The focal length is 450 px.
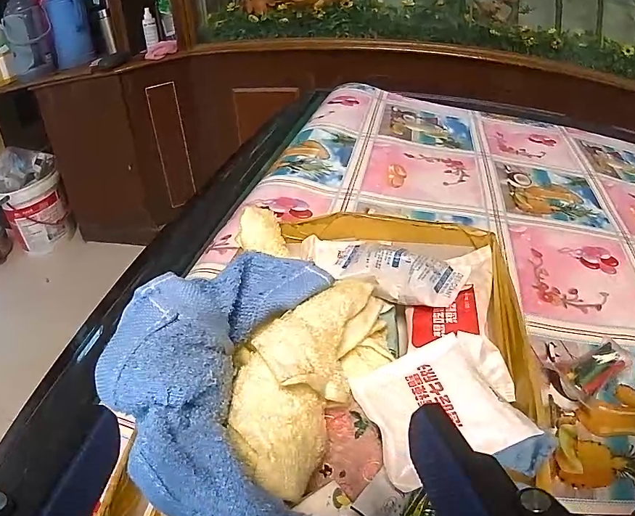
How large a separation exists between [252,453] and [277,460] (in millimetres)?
10

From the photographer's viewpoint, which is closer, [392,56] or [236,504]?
[236,504]

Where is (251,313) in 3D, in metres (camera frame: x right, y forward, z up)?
(-0.034, 0.226, -0.028)

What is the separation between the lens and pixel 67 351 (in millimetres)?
298

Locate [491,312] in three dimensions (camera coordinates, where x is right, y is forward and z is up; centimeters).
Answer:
(11.1, 26.7, -3.3)

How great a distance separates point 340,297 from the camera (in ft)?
0.737

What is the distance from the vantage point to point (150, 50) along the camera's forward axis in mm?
1334

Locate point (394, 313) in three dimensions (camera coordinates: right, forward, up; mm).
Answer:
(48, 272, -33)

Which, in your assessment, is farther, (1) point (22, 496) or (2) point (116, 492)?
(2) point (116, 492)

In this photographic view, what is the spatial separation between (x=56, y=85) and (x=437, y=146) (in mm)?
1426

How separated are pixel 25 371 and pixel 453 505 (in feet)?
4.944

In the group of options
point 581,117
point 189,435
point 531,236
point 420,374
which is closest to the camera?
point 189,435

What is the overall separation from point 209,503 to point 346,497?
6.9 cm

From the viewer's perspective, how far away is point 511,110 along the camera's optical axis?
26.34 inches

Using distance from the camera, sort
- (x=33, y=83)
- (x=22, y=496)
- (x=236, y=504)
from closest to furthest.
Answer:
(x=22, y=496), (x=236, y=504), (x=33, y=83)

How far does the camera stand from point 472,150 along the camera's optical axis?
0.543m

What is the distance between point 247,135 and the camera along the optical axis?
1524 mm

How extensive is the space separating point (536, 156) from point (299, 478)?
0.531 m

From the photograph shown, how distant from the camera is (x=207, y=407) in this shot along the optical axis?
17.4cm

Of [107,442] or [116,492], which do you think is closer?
[107,442]

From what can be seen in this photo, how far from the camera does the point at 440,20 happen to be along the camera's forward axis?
1238 mm

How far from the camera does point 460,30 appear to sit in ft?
4.031

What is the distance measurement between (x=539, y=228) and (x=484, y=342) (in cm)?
22.5
